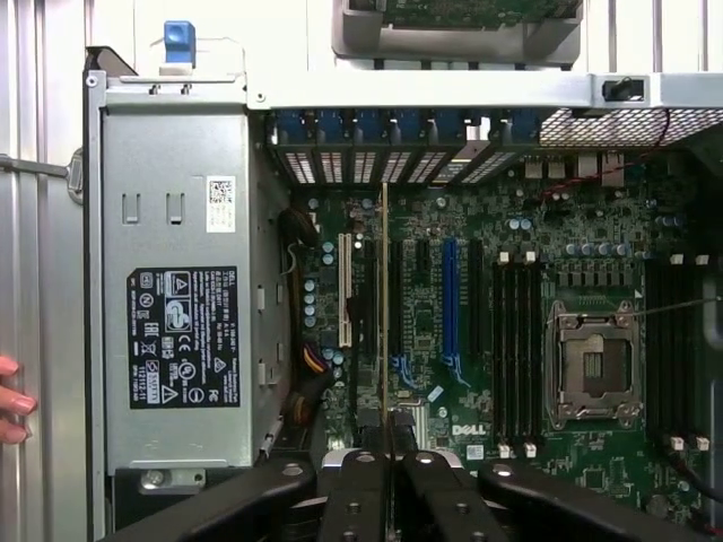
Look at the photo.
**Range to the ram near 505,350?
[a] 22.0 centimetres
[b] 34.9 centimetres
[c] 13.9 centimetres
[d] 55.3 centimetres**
b

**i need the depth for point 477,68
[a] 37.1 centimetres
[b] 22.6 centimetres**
a

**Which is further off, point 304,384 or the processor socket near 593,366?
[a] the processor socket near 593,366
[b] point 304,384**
a

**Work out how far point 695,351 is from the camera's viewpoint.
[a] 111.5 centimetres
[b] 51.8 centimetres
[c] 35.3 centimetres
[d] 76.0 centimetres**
c

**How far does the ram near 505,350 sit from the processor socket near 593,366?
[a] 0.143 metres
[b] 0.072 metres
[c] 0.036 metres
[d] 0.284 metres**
b

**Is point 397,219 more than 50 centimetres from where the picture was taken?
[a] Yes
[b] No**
b

